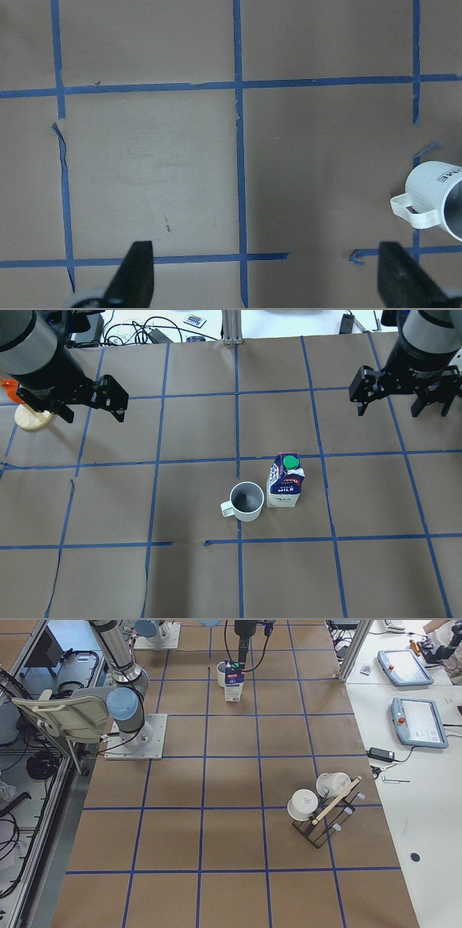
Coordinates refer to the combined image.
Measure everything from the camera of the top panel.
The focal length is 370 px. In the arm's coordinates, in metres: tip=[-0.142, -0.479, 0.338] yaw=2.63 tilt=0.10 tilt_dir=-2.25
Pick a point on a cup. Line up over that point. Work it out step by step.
Cup: pixel (456, 200)
Going straight down, the gripper lands at: (241, 156)
Error right in the image ≈ 0.289 m
Error up in the image ≈ -0.066 m
Image right, in the arm's axes = (cos(yaw), sin(yaw)) = (cos(2.63), sin(2.63)) = (-0.872, 0.490)
Image up, in the arm's axes = (-sin(yaw), cos(yaw)) = (-0.490, -0.872)
Move = error right × image right + error up × image up = 0.289 × (-0.872, 0.490) + (-0.066) × (-0.490, -0.872) = (-0.220, 0.199) m
New position = tip + move = (-0.142, -0.479) + (-0.220, 0.199) = (-0.362, -0.280) m
Distance to move = √((-0.220)² + 0.199²) = 0.297 m
Lined up before moving (within 0.02 m)? 0.297 ≥ 0.02, so no
